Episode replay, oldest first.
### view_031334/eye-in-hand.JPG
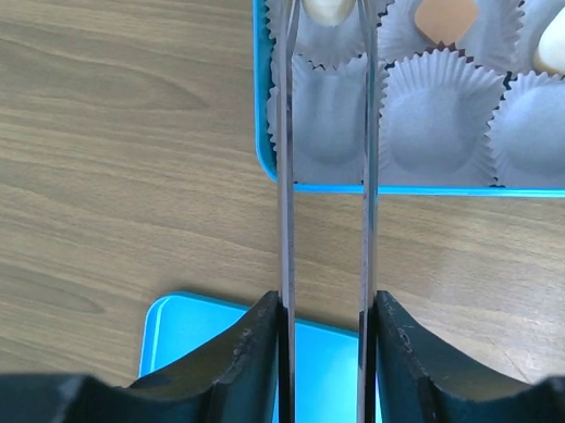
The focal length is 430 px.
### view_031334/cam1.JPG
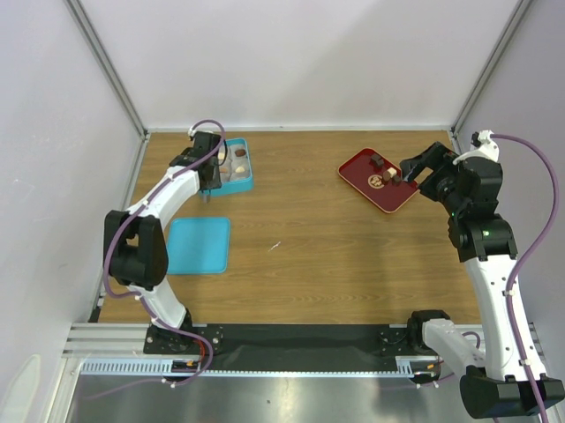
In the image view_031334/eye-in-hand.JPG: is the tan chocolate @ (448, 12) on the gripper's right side Yes
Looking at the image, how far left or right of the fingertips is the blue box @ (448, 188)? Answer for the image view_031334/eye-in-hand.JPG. 2.1 in right
